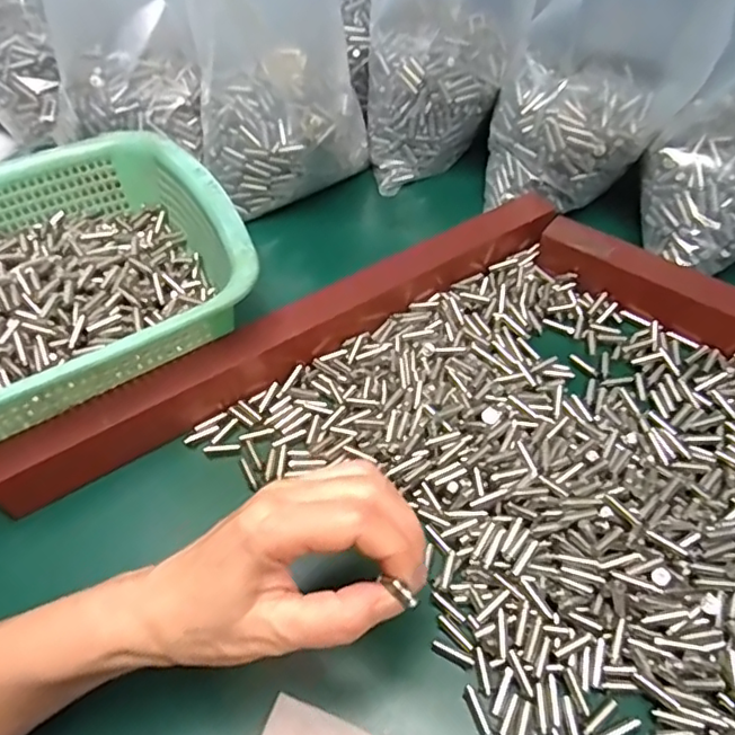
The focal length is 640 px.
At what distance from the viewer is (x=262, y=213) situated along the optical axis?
521 millimetres

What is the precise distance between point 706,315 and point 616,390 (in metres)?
0.083

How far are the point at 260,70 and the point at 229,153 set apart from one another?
78 millimetres

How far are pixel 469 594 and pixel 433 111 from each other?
362 mm

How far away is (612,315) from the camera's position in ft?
1.438

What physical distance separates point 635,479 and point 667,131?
0.246 m

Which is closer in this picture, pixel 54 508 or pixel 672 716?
pixel 672 716

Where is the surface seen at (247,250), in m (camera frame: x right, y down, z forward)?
(-0.073, -0.071, 0.385)

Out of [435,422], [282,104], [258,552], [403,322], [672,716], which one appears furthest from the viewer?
[282,104]

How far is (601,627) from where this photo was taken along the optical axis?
0.306 metres

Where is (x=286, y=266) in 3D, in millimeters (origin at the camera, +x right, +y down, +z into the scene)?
(-68, -86, 539)

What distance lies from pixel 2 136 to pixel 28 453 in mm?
393

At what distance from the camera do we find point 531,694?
295 mm

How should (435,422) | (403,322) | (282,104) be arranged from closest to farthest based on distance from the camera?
(435,422) < (403,322) < (282,104)

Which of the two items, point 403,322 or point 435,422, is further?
point 403,322

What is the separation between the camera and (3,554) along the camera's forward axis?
36.0 cm

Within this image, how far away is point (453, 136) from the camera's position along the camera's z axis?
522mm

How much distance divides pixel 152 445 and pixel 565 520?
0.796 ft

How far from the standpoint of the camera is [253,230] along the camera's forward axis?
524 mm

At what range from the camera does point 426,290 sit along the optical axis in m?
0.451

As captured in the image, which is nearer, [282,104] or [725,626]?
[725,626]

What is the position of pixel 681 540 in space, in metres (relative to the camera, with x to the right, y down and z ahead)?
(0.160, 0.088, 0.325)

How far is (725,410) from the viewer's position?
38.2cm
